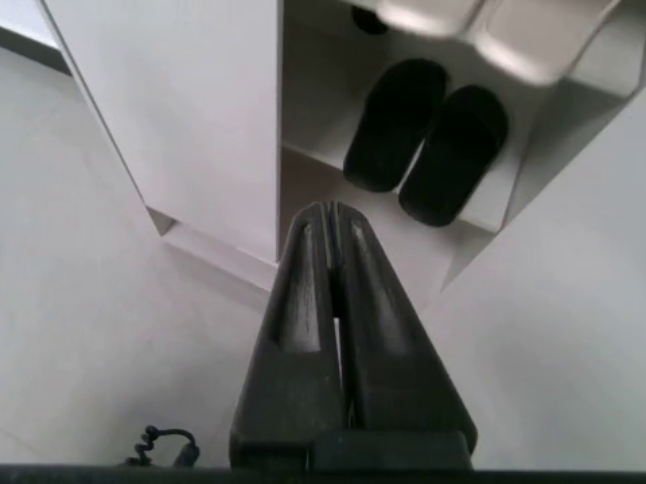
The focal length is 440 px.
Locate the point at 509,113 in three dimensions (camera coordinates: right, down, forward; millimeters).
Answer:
(243, -170, 591)

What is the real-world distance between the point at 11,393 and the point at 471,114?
0.936 metres

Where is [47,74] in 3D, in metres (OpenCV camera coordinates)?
(-0.704, -0.429, 1.068)

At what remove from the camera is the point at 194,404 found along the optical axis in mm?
811

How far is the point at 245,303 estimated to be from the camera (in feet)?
2.890

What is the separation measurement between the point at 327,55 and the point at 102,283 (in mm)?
635

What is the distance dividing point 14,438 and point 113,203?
0.502m

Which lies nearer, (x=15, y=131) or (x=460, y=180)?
(x=460, y=180)

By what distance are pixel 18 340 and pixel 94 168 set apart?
1.361 feet

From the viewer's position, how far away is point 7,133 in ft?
3.387

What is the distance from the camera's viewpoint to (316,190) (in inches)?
32.72

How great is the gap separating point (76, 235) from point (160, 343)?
318 millimetres

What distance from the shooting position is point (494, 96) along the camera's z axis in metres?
0.582

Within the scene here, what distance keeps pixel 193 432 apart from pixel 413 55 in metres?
0.735

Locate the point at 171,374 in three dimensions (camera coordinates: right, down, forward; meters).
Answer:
(-0.293, 0.254, 0.827)

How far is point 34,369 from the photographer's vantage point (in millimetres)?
821

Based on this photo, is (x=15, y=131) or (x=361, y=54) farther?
(x=15, y=131)

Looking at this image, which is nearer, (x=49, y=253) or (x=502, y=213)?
(x=502, y=213)

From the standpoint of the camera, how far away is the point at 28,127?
1.041 metres

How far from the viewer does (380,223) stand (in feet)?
2.673

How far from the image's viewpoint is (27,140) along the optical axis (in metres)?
1.026
